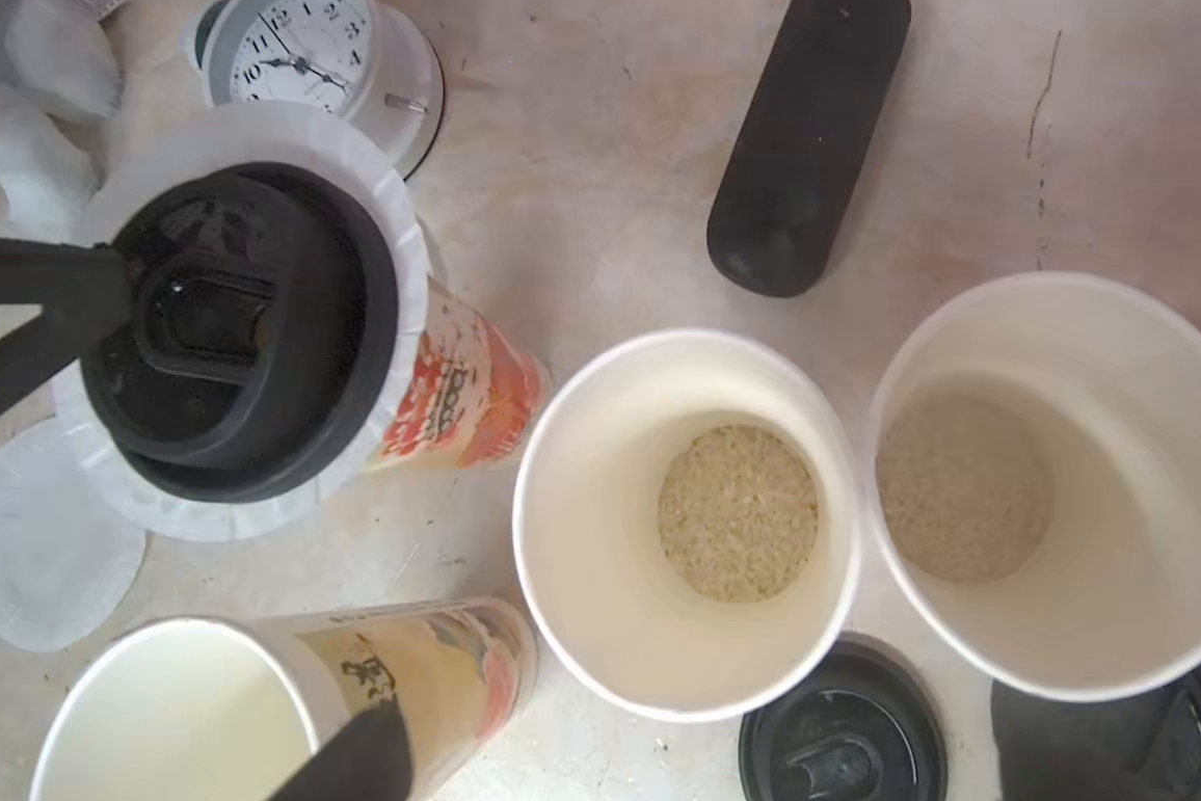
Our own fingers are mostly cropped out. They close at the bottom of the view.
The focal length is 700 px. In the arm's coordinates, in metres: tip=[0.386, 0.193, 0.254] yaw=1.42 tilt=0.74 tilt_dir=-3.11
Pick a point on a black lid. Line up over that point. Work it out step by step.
Black lid: pixel (233, 384)
Where the gripper would land: (747, 681)
Offset right in the image: about -0.135 m
Offset up in the image: about 0.067 m
Image right, in the arm's axes = (cos(yaw), sin(yaw)) = (cos(1.42), sin(1.42)) = (0.150, 0.989)
Image up, in the arm's axes = (-sin(yaw), cos(yaw)) = (-0.989, 0.150)
Move = offset right * image right + offset up * image up = -0.135 * (0.150, 0.989) + 0.067 * (-0.989, 0.150) = (-0.087, -0.123) m
Goal = tip + move = (0.386, 0.193) + (-0.087, -0.123) = (0.299, 0.070) m
Length of the move = sqrt((-0.087)^2 + (-0.123)^2) = 0.151 m
Lined up before moving (within 0.02 m)? 0.151 >= 0.02, so no
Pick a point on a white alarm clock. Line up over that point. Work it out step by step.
White alarm clock: pixel (302, 37)
Where the gripper would land: (747, 681)
Offset right in the image: about -0.248 m
Offset up in the image: about 0.279 m
Image right, in the arm's axes = (cos(yaw), sin(yaw)) = (cos(1.42), sin(1.42)) = (0.150, 0.989)
Image up, in the arm's axes = (-sin(yaw), cos(yaw)) = (-0.989, 0.150)
Move = offset right * image right + offset up * image up = -0.248 * (0.150, 0.989) + 0.279 * (-0.989, 0.150) = (-0.313, -0.203) m
Goal = tip + move = (0.386, 0.193) + (-0.313, -0.203) = (0.073, -0.010) m
Length of the move = sqrt((-0.313)^2 + (-0.203)^2) = 0.373 m
Lined up before moving (within 0.02 m)? 0.373 >= 0.02, so no
